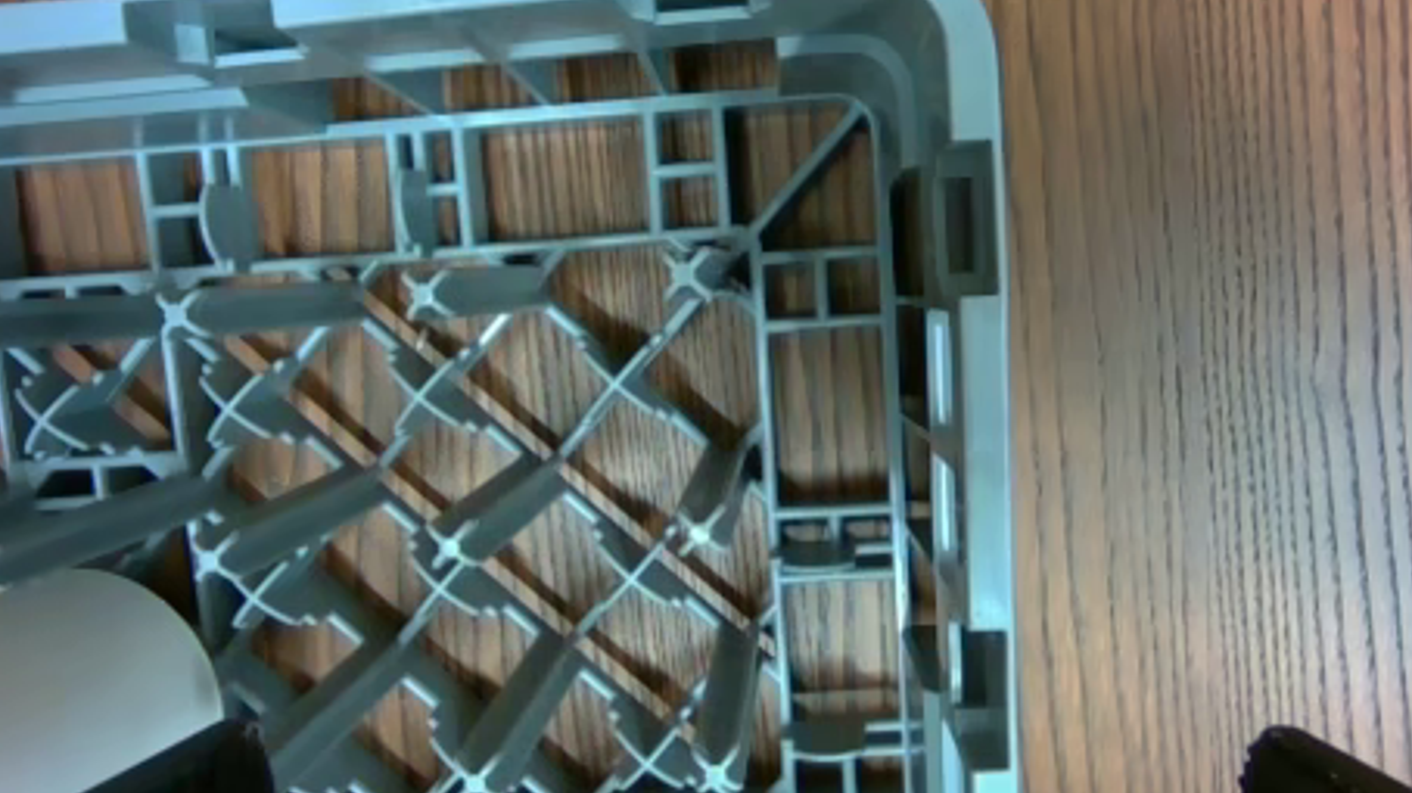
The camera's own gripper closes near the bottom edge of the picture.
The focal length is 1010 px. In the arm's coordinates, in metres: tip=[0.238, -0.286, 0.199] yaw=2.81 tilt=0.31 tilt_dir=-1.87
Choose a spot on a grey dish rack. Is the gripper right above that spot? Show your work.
Grey dish rack: at (178, 82)
Going straight down, the gripper lands at: (764, 447)
Error right in the image ≈ -0.134 m
Error up in the image ≈ 0.092 m
Image right, in the arm's axes = (cos(yaw), sin(yaw)) = (cos(2.81), sin(2.81)) = (-0.946, 0.326)
Image up, in the arm's axes = (-sin(yaw), cos(yaw)) = (-0.326, -0.946)
Move = error right * image right + error up * image up = -0.134 * (-0.946, 0.326) + 0.092 * (-0.326, -0.946) = (0.097, -0.131) m
Goal = tip + move = (0.238, -0.286) + (0.097, -0.131) = (0.335, -0.417) m
Length of the move = sqrt(0.097^2 + (-0.131)^2) = 0.163 m
Lined up (within 0.02 m)? 0.163 >= 0.02, so no
